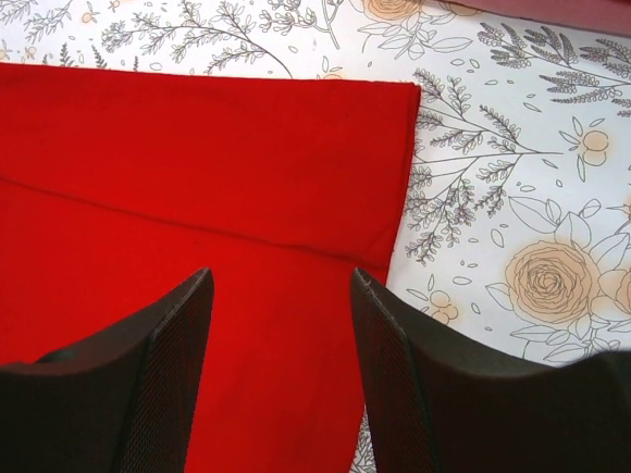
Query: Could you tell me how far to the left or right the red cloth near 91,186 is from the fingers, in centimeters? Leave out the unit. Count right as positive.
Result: -13.1
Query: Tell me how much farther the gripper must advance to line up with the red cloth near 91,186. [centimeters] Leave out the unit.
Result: 12.5
